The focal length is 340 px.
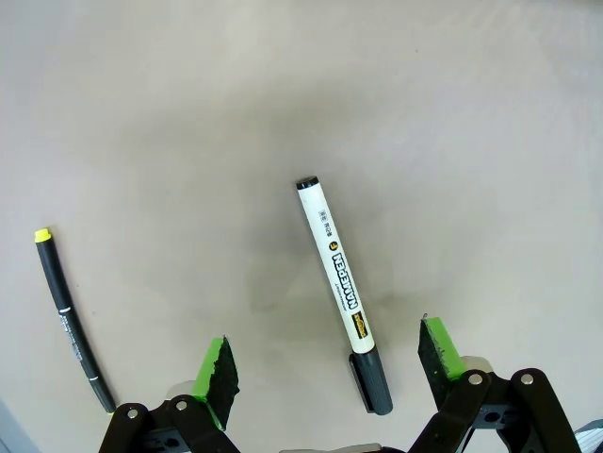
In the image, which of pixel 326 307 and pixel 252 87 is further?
pixel 326 307

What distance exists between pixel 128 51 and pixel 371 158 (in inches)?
4.90

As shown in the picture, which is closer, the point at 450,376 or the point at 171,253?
the point at 450,376

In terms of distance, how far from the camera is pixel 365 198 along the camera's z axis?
5.84 inches

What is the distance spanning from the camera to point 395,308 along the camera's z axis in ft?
0.535

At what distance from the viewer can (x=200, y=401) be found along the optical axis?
95mm

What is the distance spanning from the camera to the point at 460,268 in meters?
0.156

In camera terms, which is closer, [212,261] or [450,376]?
[450,376]

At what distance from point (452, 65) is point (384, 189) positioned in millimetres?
65

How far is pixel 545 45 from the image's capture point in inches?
4.78

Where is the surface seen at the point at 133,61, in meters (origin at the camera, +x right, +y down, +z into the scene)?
(-0.078, -0.079, 0.133)

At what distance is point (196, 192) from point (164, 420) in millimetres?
98

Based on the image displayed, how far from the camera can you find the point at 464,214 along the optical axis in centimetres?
14.8

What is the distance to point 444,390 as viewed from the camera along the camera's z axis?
9.7 cm

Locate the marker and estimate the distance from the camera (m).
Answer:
(344, 293), 0.154 m

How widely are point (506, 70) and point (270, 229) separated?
13.6cm

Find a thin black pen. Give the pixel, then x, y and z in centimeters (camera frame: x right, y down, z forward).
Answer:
(72,317), at (-13.6, 5.2, 16.7)

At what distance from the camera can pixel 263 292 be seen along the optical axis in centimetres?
16.3

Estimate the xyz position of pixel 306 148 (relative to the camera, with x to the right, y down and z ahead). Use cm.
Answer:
(0.3, -3.5, 14.3)
